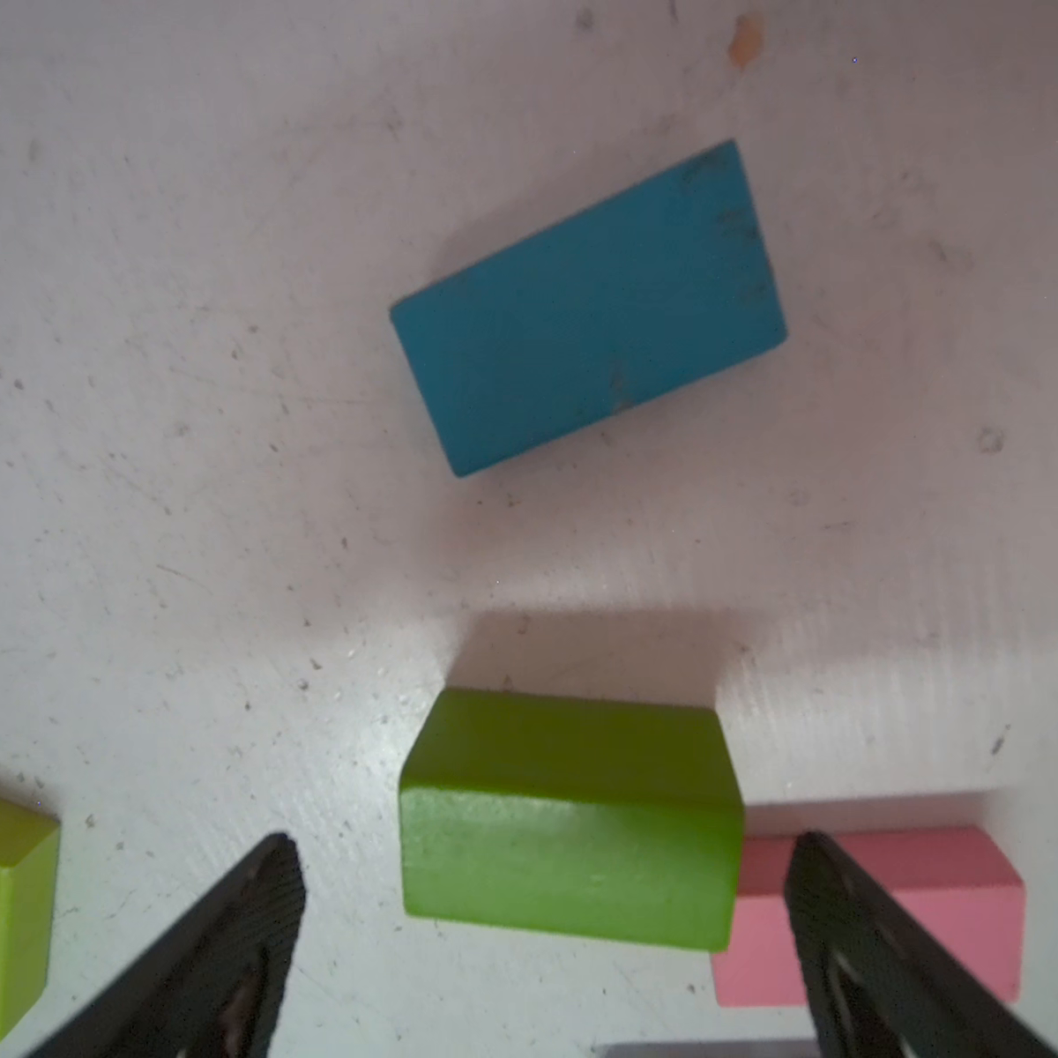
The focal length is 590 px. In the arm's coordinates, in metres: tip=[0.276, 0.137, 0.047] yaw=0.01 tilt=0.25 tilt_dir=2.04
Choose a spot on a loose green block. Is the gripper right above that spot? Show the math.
Loose green block: pixel (568, 824)
Where the gripper would land: (566, 812)
Error right in the image ≈ 0.001 m
Error up in the image ≈ -0.002 m
Image right, in the arm's axes = (cos(yaw), sin(yaw)) = (cos(0.01), sin(0.01)) = (1.000, 0.010)
Image up, in the arm's axes = (-sin(yaw), cos(yaw)) = (-0.010, 1.000)
Move = error right * image right + error up * image up = 0.001 * (1.000, 0.010) + (-0.002) * (-0.010, 1.000) = (0.001, -0.002) m
New position = tip + move = (0.276, 0.137) + (0.001, -0.002) = (0.277, 0.135) m
Distance to move = sqrt(0.001^2 + (-0.002)^2) = 0.002 m
Lined up (within 0.02 m)? 0.002 < 0.02, so yes
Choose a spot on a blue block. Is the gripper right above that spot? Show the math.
Blue block: pixel (590, 308)
Where the gripper would land: (566, 812)
Error right in the image ≈ 0.003 m
Error up in the image ≈ 0.081 m
Image right, in the arm's axes = (cos(yaw), sin(yaw)) = (cos(0.01), sin(0.01)) = (1.000, 0.010)
Image up, in the arm's axes = (-sin(yaw), cos(yaw)) = (-0.010, 1.000)
Move = error right * image right + error up * image up = 0.003 * (1.000, 0.010) + 0.081 * (-0.010, 1.000) = (0.002, 0.081) m
New position = tip + move = (0.276, 0.137) + (0.002, 0.081) = (0.278, 0.218) m
Distance to move = sqrt(0.002^2 + 0.081^2) = 0.081 m
Lined up (within 0.02 m)? 0.081 >= 0.02, so no
